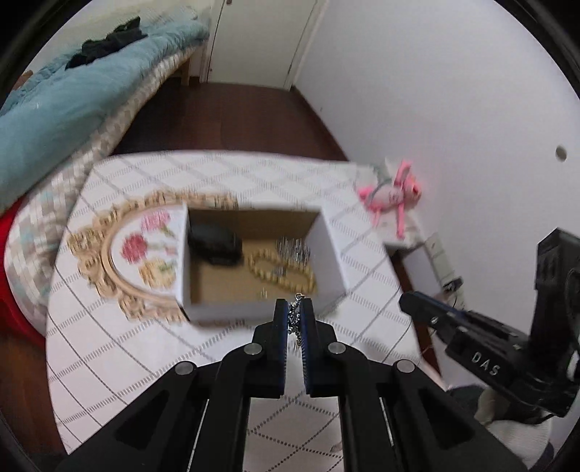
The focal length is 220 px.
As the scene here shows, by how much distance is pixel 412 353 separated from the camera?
0.29 m

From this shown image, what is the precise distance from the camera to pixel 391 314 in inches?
12.68

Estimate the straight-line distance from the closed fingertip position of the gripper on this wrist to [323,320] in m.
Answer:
0.17

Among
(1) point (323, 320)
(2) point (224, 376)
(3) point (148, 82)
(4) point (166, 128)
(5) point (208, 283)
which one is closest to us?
(2) point (224, 376)

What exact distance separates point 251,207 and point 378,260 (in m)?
0.24

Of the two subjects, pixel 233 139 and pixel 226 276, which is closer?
pixel 226 276

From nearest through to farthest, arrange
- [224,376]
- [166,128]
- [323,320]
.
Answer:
[224,376] → [323,320] → [166,128]

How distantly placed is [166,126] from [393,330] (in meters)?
1.51

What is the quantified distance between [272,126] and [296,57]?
1041 mm

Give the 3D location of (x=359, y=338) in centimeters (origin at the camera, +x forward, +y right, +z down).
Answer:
(28.7, 9.5, 13.0)

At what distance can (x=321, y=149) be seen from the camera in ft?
4.54

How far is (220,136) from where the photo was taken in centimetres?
115.5

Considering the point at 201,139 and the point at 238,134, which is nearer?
the point at 201,139

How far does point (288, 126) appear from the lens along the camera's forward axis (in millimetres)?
1443

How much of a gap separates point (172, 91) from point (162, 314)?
2.01 m

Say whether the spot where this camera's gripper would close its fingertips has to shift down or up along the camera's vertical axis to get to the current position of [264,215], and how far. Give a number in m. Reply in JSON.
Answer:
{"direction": "up", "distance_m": 0.074}

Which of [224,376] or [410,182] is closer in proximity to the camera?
[224,376]

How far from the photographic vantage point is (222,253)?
26.5 cm

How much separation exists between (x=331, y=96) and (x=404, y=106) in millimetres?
730

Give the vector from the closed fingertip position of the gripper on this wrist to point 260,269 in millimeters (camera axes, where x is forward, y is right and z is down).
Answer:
(161, -41, -4)

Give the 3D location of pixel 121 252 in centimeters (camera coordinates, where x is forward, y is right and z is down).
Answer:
(24.4, -23.8, 0.8)

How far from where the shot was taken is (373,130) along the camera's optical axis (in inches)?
39.30

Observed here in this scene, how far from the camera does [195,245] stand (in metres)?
0.25

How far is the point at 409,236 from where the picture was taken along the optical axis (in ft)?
2.73

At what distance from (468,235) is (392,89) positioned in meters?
0.77

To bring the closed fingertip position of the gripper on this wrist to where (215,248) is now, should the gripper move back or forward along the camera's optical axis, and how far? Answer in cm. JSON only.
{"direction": "forward", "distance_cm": 12.3}

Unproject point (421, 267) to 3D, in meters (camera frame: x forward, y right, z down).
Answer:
(0.816, 0.544, 0.086)
